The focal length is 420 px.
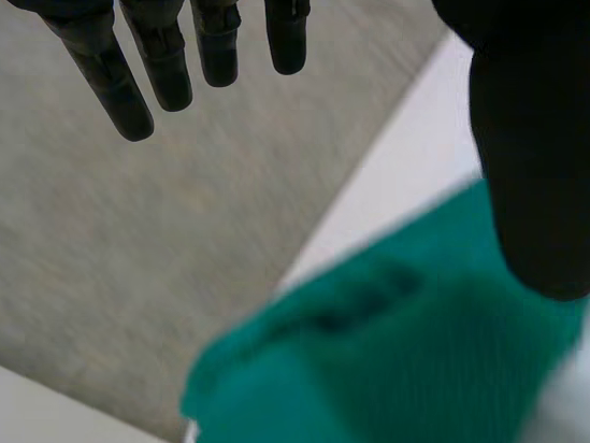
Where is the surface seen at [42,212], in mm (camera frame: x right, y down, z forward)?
(-233, -8, 390)

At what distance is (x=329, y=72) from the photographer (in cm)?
52.4

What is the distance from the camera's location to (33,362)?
39.7 cm

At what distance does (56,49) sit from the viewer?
0.385 metres

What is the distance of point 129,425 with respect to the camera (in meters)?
0.426

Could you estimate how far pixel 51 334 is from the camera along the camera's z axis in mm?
401

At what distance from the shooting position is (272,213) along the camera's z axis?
0.488 metres

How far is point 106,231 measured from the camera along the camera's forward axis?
1.349 feet

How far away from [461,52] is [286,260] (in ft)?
1.031

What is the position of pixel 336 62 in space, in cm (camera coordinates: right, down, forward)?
(5.2, -19.7, 52.9)

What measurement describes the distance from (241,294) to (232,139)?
17.1cm

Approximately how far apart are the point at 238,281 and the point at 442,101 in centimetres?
29.5

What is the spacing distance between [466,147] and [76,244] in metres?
0.371

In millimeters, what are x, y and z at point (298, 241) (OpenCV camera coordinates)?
(4, 24, 502)

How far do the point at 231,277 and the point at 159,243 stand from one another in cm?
8.6

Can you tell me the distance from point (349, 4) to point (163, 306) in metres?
0.425

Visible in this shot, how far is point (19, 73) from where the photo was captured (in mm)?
377

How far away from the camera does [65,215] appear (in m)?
0.396
